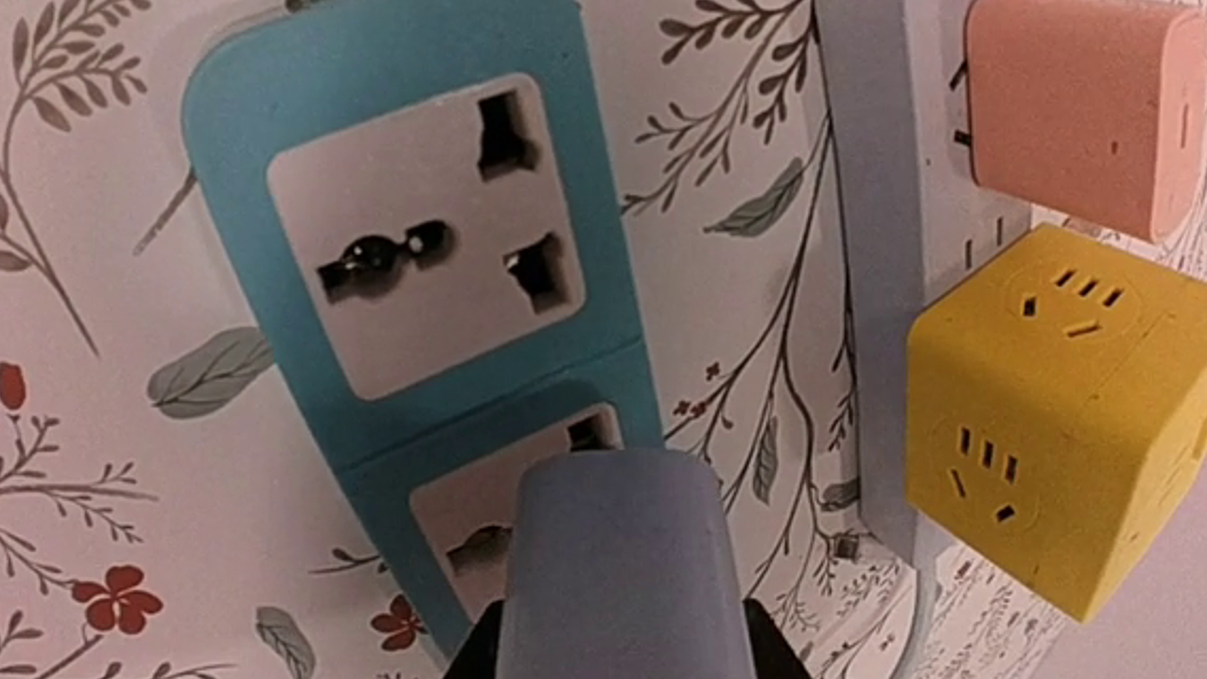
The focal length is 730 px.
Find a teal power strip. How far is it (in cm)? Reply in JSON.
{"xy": [385, 49], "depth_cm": 7.3}
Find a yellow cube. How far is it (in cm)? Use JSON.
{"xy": [1072, 370], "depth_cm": 11.4}
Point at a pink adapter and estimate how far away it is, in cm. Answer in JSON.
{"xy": [1087, 83], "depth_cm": 10.3}
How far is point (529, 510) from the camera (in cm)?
8.5
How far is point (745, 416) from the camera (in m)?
0.169
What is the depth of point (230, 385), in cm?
10.7
